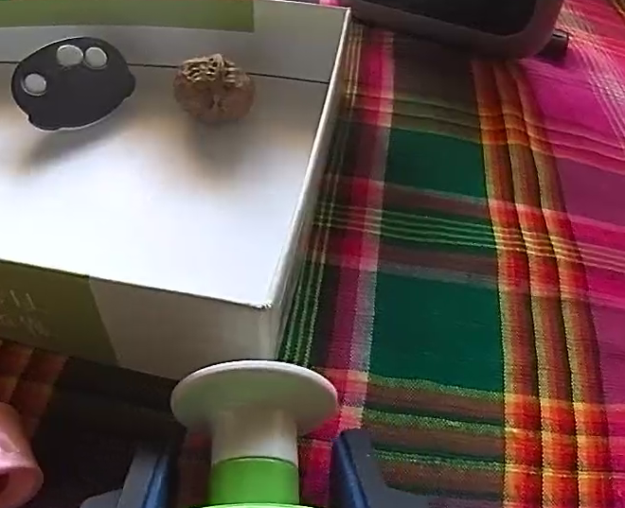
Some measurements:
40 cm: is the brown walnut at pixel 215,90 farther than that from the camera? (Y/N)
N
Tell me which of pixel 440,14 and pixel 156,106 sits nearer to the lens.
pixel 156,106
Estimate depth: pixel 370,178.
approx. 19.7 cm
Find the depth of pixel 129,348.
approx. 12.7 cm
